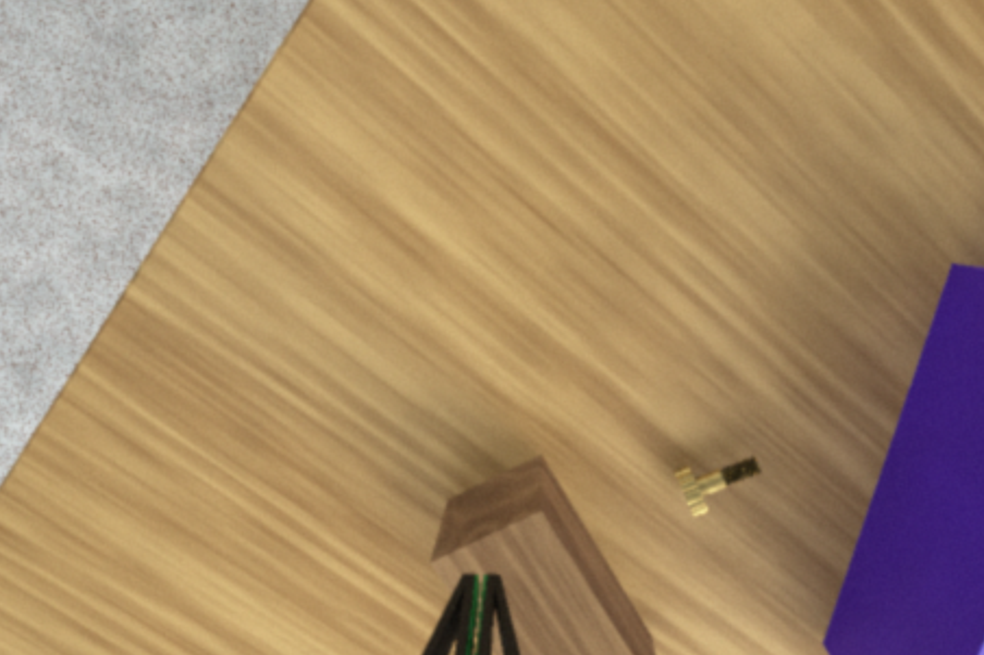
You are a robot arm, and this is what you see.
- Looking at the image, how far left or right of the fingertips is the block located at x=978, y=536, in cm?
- 12.1 centimeters right
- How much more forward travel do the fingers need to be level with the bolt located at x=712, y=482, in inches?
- 1.5 inches
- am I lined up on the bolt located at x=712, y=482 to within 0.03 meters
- no
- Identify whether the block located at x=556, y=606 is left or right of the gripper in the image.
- right
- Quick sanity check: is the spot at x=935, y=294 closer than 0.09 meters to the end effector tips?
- no
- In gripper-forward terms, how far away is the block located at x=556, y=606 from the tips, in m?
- 0.018 meters
